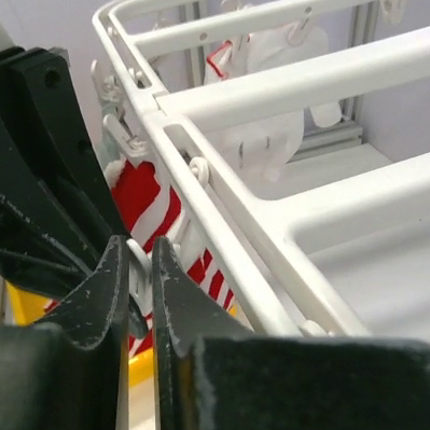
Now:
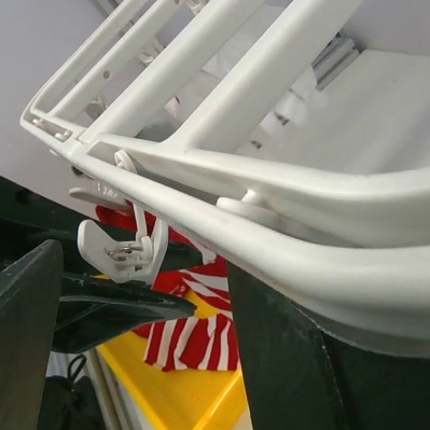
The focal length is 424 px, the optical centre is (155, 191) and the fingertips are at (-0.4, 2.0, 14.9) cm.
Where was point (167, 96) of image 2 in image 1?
[256, 115]
